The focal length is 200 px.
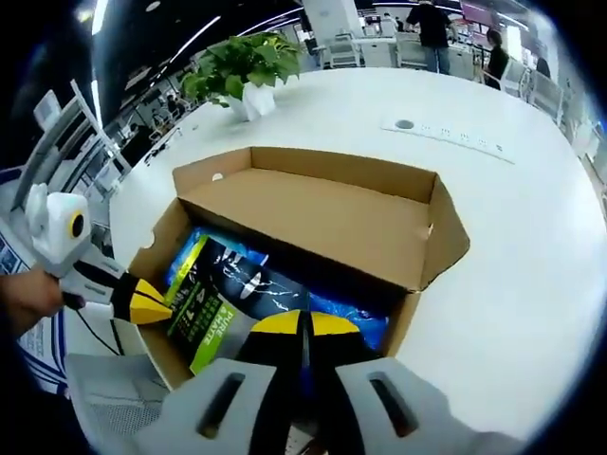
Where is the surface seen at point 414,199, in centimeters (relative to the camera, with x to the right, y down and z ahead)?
(13.2, -2.9, 21.2)

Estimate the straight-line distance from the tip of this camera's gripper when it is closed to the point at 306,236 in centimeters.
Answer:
5.1

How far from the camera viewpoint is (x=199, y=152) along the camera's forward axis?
0.565 meters

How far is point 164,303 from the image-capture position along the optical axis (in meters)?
0.157

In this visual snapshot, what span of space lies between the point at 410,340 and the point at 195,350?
0.630ft

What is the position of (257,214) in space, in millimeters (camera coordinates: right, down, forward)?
(-43, -9, 180)

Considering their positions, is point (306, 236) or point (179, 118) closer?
point (306, 236)

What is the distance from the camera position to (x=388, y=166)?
21.6 cm

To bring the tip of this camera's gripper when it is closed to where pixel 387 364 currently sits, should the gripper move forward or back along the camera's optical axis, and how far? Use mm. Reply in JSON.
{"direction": "back", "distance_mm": 72}

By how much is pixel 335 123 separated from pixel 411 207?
0.952ft

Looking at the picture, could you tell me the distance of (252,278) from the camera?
15.3 cm

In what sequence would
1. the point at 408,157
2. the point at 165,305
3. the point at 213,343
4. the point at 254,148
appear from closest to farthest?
1. the point at 213,343
2. the point at 165,305
3. the point at 408,157
4. the point at 254,148

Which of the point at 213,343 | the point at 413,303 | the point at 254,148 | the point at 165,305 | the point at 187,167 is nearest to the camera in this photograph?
the point at 413,303

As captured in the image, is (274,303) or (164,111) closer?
(274,303)

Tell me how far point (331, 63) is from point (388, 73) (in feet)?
8.632

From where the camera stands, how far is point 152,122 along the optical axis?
158.20 inches

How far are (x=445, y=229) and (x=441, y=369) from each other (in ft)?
0.440

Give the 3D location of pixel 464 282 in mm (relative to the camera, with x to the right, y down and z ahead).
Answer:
(166, 61, 152)

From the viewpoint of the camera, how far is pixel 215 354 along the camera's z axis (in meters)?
0.122

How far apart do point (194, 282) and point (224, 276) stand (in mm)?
38

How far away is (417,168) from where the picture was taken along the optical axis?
0.196 meters

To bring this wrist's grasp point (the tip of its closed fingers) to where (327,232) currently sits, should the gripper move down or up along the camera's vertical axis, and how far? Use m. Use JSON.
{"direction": "up", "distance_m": 0.049}

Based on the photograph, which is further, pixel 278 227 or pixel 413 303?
pixel 278 227

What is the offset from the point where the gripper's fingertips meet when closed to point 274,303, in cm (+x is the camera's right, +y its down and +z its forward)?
(-3.2, 0.2, 0.7)

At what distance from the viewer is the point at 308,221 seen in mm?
168

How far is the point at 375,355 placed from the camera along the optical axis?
0.210ft

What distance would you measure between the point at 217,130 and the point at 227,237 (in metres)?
0.622
